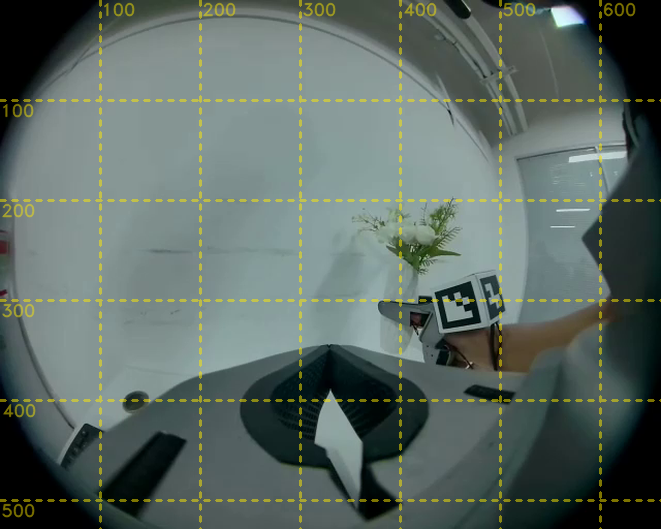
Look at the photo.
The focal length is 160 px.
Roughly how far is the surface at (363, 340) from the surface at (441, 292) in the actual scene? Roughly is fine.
14 in
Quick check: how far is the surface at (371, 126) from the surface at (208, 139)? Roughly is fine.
21 in
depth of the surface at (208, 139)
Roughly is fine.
10 in
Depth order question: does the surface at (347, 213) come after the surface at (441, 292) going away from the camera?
Yep
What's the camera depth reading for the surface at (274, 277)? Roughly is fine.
14 in
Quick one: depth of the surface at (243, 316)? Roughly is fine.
13 in
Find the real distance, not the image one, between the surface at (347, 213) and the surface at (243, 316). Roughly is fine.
15 in
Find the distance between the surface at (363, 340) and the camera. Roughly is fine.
18 in
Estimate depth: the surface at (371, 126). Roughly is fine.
18 in
